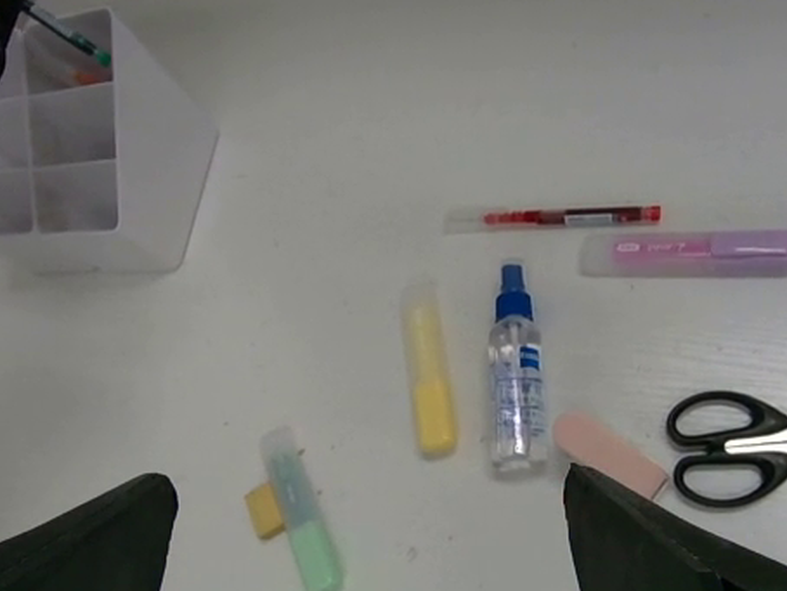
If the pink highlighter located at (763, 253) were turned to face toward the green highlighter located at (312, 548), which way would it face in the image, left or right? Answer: left
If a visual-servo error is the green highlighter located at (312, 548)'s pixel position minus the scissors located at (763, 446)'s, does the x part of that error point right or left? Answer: left
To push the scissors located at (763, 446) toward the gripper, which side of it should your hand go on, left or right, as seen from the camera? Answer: right
